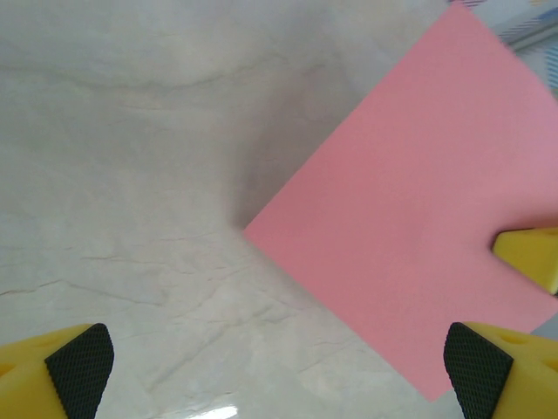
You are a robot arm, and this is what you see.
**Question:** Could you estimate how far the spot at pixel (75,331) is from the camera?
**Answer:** I'd say 3.3 inches.

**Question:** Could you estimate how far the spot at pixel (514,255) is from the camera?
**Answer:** I'd say 8.1 inches.

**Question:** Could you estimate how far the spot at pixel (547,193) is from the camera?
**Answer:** I'd say 8.2 inches.

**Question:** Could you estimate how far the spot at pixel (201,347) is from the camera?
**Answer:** I'd say 9.2 inches.

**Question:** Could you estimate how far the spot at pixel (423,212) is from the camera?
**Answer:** I'd say 8.5 inches.

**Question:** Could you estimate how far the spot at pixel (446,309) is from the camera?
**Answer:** I'd say 9.1 inches.

